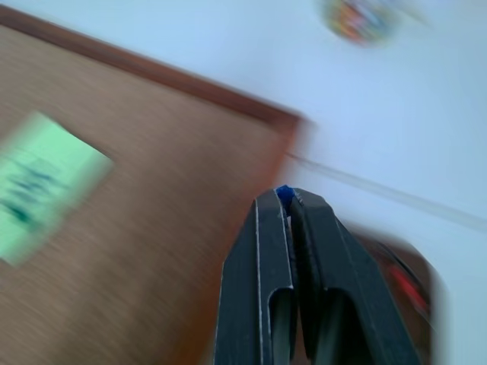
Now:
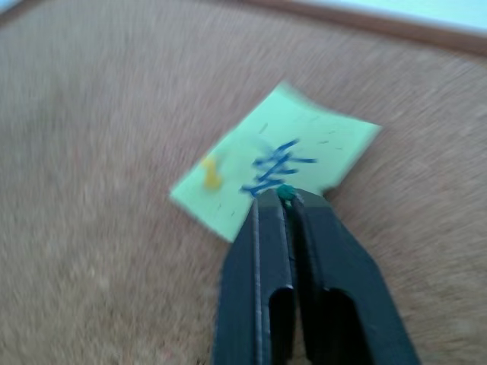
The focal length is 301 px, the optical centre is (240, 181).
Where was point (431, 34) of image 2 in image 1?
[178, 84]
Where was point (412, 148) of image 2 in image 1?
[138, 175]
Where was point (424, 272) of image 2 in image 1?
[119, 259]
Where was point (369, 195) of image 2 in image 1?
[99, 210]
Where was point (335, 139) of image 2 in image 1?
[86, 169]
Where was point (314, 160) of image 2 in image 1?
[66, 186]
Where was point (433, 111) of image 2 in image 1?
[160, 146]
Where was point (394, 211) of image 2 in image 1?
[112, 220]
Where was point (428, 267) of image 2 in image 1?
[122, 255]
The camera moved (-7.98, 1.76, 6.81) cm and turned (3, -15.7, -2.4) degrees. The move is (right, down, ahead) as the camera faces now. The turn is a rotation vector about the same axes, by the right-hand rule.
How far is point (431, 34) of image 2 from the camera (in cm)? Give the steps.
Same point in image 1: (178, 84)
Lens distortion: small
Without the rotation = (178, 84) rotated by (-3, 15.7, 2.4) degrees = (265, 102)
Shift in x = 265 - 431 = -166 px
Pixels from centre = 265 - 240 = 25 px
Depth = (focal length * move right - pixels from centre * move ahead) / shift = (301 * (-7.98) - 25 * 6.81) / (-166) = (-2401.98 - 170.25) / (-166) = -2572.23 / (-166) = 15.5 cm
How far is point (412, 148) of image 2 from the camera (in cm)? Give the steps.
Same point in image 1: (138, 175)
Lens distortion: small
Without the rotation = (138, 175) rotated by (-3, 15.7, 2.4) degrees = (224, 188)
Shift in x = 224 - 412 = -188 px
Pixels from centre = 224 - 240 = -16 px
Depth = (focal length * move right - pixels from centre * move ahead) / shift = (301 * (-7.98) - (-16) * 6.81) / (-188) = (-2401.98 - (-108.96)) / (-188) = -2293.02 / (-188) = 12.2 cm
